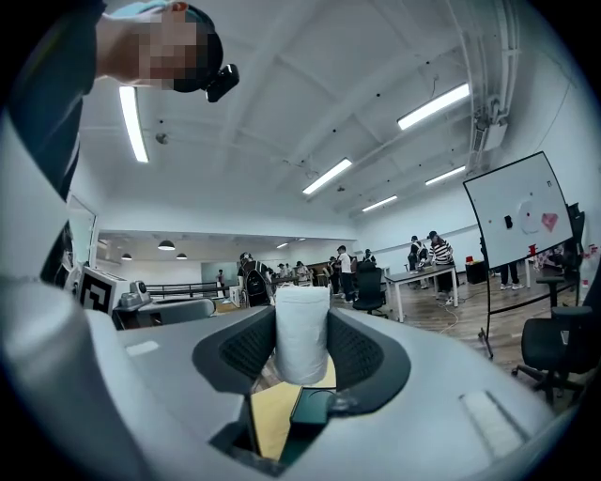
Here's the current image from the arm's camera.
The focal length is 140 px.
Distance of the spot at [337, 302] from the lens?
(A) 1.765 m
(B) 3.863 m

B

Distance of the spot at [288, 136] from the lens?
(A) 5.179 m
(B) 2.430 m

B

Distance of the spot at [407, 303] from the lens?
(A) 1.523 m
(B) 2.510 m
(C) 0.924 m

B

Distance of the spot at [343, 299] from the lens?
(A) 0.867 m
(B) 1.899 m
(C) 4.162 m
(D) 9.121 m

C

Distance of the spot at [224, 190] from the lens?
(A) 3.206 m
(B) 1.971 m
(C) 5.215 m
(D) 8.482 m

A

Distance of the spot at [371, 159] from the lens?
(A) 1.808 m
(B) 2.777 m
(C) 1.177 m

B

